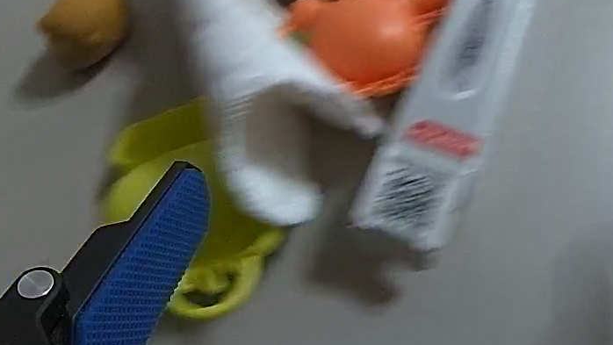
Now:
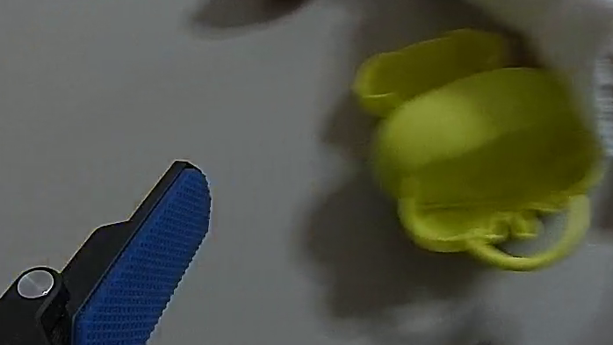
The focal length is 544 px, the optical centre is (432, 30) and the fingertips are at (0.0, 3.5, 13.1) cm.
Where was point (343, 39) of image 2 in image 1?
[121, 106]
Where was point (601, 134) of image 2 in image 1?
[256, 205]
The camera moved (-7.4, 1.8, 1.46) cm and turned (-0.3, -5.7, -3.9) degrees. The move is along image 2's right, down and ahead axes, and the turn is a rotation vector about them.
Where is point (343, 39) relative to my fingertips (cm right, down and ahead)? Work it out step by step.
Same point in image 1: (121, 106)
Lens distortion: too large to triangulate
Depth: about 18.4 cm
Right of the camera = (x - centre x) * depth / focal length = (343 - 432) * 18.4 / 544 = -3.0 cm
Down from the camera = (y - centre y) * depth / focal length = (39 - 30) * 18.4 / 544 = 0.3 cm
From the fingertips = (right, down, depth) - fingertips = (-3.0, 0.3, 18.4) - (0.0, 3.5, 13.1) = (-3.0, -3.2, 5.3) cm
Would closing now pinch that exact spot? no
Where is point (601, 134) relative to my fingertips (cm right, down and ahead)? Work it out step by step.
Same point in image 1: (256, 205)
Lens distortion: too large to triangulate
Depth: about 11.6 cm
Right of the camera: about 3.8 cm
Down from the camera: about 2.3 cm
From the fingertips = (right, down, depth) - fingertips = (3.8, 2.3, 11.6) - (0.0, 3.5, 13.1) = (3.8, -1.2, -1.5) cm
Would closing now pinch that exact spot? maybe
